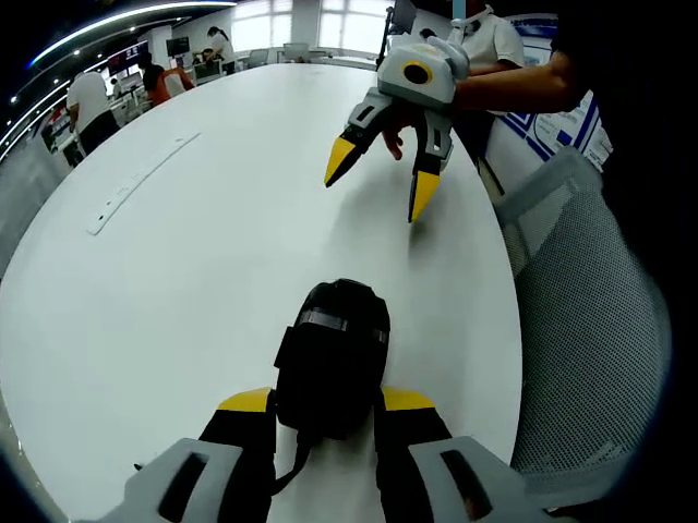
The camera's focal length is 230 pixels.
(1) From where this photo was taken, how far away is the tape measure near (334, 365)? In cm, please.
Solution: 8.5 cm or so.
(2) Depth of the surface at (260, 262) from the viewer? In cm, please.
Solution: Looks like 20.8 cm.
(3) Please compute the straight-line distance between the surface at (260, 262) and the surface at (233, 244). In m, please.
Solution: They're about 0.038 m apart.
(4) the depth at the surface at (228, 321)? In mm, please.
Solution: 175 mm.
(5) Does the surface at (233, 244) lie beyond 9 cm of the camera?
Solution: yep
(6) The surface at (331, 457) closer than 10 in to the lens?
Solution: yep
